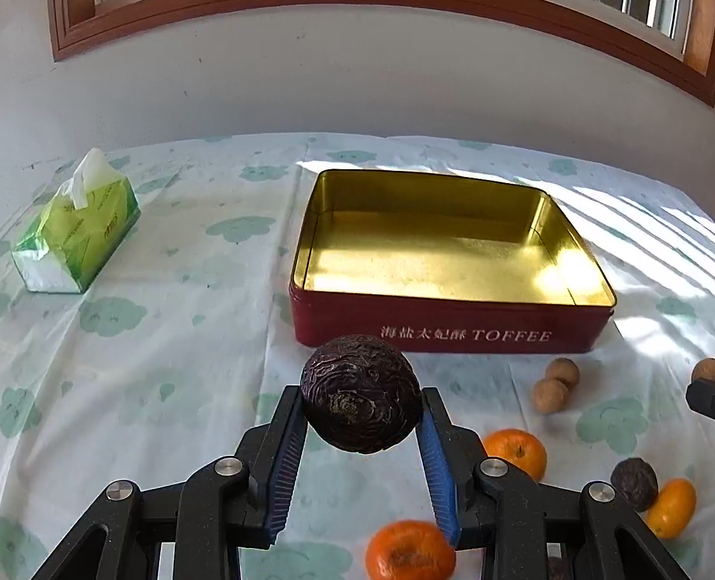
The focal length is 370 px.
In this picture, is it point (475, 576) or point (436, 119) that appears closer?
point (475, 576)

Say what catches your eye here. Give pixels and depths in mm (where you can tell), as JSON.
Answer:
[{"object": "red toffee tin", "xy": [448, 335], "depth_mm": 234}, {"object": "green tissue pack", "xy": [78, 233], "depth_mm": 274}, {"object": "small citrus", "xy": [673, 507]}, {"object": "dark wrinkled passion fruit", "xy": [361, 402], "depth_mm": 103}]

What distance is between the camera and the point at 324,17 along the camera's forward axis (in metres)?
0.523

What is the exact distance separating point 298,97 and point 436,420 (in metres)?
0.673

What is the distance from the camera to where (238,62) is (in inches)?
22.53

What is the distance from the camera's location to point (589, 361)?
247 mm

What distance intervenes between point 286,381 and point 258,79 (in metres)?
0.598

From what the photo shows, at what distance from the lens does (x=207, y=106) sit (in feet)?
2.051

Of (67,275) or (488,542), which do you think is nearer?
(488,542)

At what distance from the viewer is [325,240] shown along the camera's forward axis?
343mm

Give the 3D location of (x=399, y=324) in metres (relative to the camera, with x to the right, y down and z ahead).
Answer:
(0.026, 0.021, 0.228)

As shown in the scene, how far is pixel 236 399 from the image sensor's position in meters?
0.219

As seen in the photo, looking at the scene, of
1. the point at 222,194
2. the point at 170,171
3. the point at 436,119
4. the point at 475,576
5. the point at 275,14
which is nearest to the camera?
the point at 475,576

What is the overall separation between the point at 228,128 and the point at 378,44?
33.0 centimetres

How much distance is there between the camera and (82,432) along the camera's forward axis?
0.611 ft

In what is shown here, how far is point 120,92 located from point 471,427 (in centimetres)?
84.5

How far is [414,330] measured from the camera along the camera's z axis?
232mm

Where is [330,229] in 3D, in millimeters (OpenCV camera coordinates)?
(-26, -58, 354)
